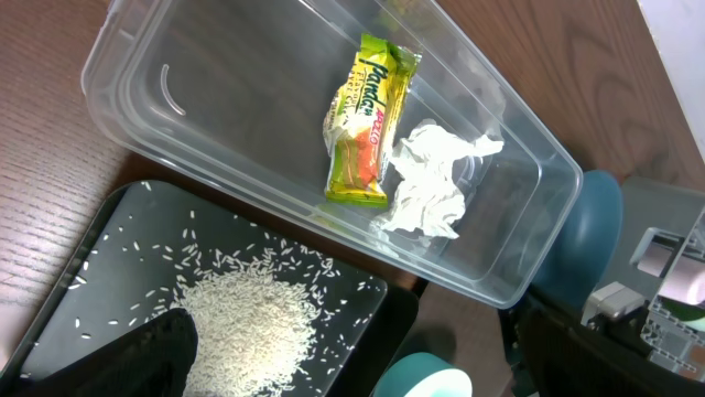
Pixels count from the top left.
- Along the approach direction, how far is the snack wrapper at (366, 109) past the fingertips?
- 0.179 m
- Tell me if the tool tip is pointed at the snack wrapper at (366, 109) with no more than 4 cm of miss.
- yep
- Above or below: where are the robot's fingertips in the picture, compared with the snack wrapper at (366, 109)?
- below
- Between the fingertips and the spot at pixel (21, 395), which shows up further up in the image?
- the fingertips
